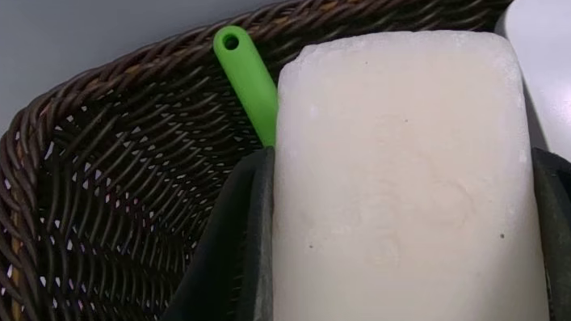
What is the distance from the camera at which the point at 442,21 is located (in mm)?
215

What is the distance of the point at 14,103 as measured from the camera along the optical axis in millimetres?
258

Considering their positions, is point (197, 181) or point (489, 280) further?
point (197, 181)

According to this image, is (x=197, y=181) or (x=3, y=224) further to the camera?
(x=197, y=181)

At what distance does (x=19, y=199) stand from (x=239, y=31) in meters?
0.096

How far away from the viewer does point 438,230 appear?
0.102m

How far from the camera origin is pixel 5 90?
25.0 cm

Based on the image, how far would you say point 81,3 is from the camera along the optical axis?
21.6 cm

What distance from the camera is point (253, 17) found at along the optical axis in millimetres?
210

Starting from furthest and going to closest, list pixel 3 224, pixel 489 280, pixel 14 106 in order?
1. pixel 14 106
2. pixel 3 224
3. pixel 489 280

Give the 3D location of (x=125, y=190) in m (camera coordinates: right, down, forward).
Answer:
(-0.068, 0.013, 0.236)

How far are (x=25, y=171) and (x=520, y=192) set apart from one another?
170mm

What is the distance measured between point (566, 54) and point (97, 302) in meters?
0.203

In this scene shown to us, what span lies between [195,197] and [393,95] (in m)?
0.176

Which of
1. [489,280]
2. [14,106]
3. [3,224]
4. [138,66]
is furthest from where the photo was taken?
[14,106]

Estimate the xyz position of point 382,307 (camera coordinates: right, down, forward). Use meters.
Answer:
(0.019, 0.029, 0.101)

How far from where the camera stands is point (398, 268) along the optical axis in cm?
10.2

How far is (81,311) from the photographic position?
0.639 feet

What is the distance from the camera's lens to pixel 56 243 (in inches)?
7.75

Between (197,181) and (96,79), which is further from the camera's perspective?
(197,181)

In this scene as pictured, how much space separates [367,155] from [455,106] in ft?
0.071

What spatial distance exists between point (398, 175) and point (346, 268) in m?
0.022

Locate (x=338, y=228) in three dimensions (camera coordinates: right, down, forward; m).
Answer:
(0.011, 0.014, 0.106)
